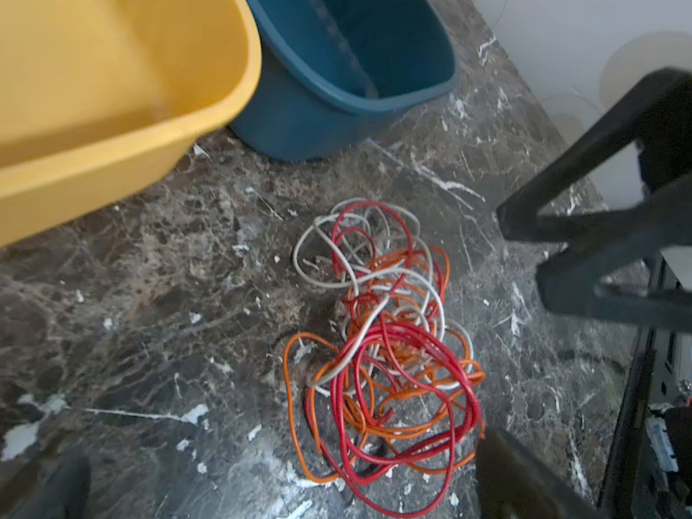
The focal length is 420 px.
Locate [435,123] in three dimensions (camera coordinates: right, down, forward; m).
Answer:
(0.073, -0.109, 0.361)

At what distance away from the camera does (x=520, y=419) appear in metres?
0.289

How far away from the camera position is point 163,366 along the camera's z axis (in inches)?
6.01

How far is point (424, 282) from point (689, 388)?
35.1cm

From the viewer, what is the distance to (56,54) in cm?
15.7

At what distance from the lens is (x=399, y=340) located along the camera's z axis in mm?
197

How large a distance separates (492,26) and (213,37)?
57.3 centimetres

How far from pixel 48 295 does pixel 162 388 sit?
51 millimetres

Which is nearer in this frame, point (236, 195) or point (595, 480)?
point (236, 195)

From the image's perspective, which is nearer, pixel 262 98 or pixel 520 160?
pixel 262 98

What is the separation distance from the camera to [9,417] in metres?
0.117

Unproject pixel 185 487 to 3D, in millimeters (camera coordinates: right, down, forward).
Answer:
(-57, 73, 146)

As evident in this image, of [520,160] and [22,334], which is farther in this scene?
[520,160]

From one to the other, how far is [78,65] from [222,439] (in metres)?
0.159

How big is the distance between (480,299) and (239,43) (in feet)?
0.751

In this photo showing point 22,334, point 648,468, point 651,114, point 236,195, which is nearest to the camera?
point 22,334

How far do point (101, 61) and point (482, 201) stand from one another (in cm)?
29.4

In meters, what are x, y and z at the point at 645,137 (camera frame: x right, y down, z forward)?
(0.111, -0.045, 0.175)

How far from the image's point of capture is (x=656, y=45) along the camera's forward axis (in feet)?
1.749

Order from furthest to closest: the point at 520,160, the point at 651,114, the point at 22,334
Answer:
the point at 520,160
the point at 651,114
the point at 22,334

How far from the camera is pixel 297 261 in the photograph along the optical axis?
21.1cm

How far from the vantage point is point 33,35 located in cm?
15.2

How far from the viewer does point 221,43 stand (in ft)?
0.505
